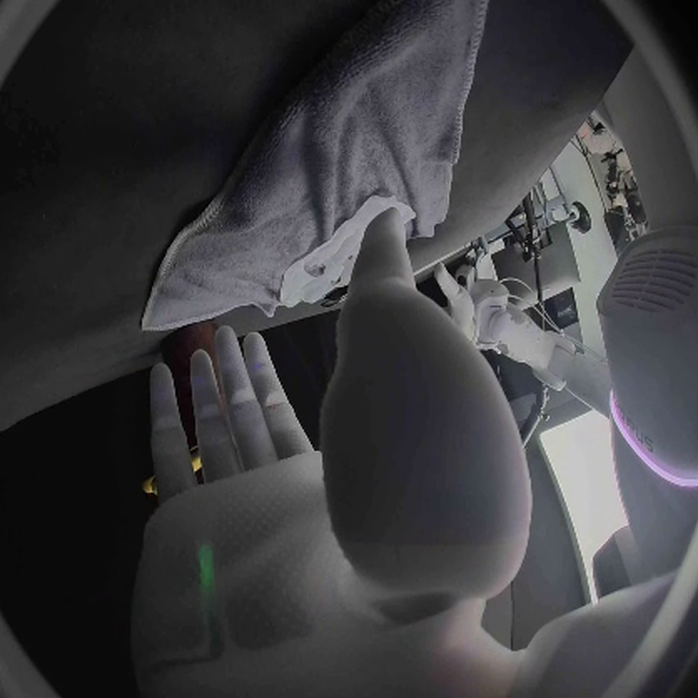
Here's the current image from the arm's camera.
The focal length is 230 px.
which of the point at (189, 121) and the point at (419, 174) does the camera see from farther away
point at (419, 174)
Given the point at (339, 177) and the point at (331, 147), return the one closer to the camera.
point at (331, 147)
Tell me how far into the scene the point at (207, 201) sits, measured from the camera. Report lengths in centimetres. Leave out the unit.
10.1
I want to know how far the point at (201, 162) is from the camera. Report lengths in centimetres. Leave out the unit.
7.8
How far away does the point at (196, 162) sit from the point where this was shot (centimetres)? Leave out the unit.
7.6
